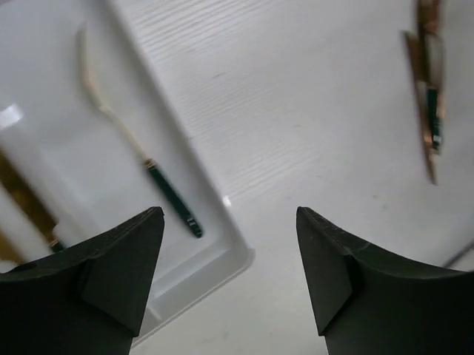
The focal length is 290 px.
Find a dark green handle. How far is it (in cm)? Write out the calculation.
Location: (158, 177)
Edge pixels: (146, 160), (201, 236)
Span in the image = √((201 − 146)² + (236 − 160)²) = 94 px
Real span ≈ 8.7 cm
Distance = focal length × real span / span in the image = 290 × 8.7 / 94 = 26.8 cm
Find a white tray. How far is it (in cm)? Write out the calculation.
Location: (63, 142)
Edge pixels: (38, 193), (167, 112)
Span in the image = √((167 − 38)² + (193 − 112)²) = 152 px
Real span ≈ 11.8 cm
Distance = focal length × real span / span in the image = 290 × 11.8 / 152 = 22.5 cm
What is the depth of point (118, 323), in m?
0.10
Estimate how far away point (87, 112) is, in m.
0.22
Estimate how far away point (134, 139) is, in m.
0.24
